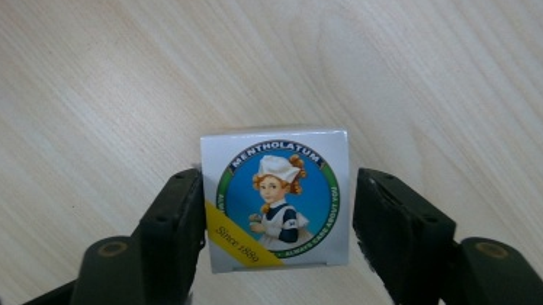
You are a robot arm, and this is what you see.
<question>Can you estimate how wide the Mentholatum box actually is, in centimetres? Just the number.</question>
<answer>4.1</answer>
